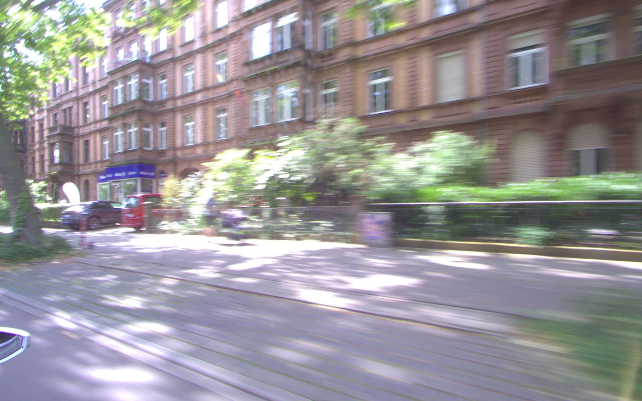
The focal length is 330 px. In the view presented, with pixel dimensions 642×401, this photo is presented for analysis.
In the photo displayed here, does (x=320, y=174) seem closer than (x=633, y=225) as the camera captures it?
No

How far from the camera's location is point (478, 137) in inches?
556

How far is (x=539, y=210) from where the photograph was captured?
799 cm

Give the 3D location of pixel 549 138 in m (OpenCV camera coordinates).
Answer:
(8.75, -2.52, 12.58)

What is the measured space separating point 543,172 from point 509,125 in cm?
220

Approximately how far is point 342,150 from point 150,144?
23.4m

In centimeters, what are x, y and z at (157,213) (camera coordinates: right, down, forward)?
(-893, 35, 1792)

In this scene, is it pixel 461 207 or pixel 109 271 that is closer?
pixel 109 271

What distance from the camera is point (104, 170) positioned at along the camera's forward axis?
3107cm

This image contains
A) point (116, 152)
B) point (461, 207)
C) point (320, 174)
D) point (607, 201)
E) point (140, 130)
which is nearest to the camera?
point (607, 201)

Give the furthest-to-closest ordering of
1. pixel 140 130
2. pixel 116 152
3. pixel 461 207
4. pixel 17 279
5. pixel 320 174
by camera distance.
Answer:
pixel 116 152 → pixel 140 130 → pixel 320 174 → pixel 461 207 → pixel 17 279

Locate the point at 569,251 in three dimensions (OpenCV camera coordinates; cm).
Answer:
(570, 99, 754)

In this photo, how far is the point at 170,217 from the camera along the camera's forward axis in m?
15.9

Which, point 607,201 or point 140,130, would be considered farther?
point 140,130

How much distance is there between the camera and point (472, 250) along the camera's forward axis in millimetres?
8662

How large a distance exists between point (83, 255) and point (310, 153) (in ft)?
26.1

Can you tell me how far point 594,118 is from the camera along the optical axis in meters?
11.9

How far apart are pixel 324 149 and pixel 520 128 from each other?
321 inches

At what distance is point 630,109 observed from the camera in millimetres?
10558

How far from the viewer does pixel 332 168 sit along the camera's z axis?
37.8 ft

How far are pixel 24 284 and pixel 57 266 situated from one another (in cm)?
190

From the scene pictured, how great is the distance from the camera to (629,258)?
23.0 feet

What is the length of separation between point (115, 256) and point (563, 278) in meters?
10.6
